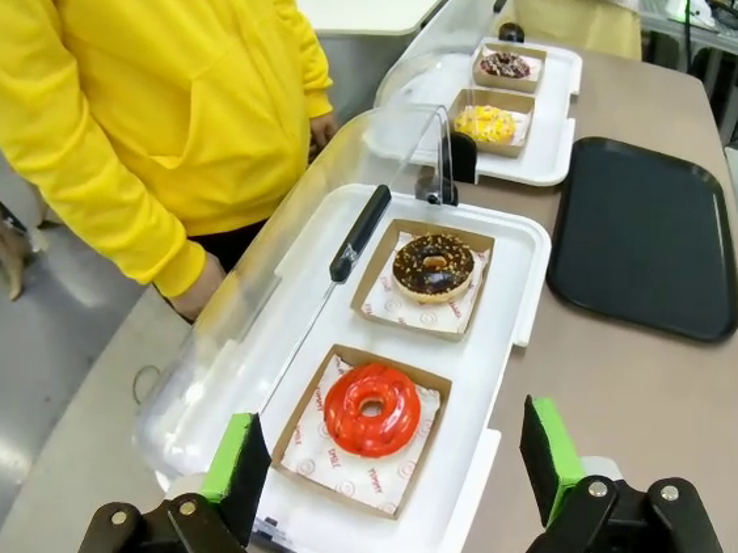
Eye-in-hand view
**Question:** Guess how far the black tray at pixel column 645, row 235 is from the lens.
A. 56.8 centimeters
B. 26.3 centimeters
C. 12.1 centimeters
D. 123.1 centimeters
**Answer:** A.

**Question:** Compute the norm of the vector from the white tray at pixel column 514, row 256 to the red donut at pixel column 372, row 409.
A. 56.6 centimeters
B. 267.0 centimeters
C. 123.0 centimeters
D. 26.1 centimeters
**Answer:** D.

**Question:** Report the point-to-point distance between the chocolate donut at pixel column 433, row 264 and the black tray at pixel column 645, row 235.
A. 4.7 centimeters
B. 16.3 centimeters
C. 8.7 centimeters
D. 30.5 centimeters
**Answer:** D.

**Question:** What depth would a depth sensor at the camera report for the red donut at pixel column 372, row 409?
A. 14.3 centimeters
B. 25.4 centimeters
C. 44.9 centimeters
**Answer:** C.

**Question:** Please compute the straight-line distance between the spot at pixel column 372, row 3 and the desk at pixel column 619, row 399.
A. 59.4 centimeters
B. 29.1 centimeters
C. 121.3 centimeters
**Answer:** C.

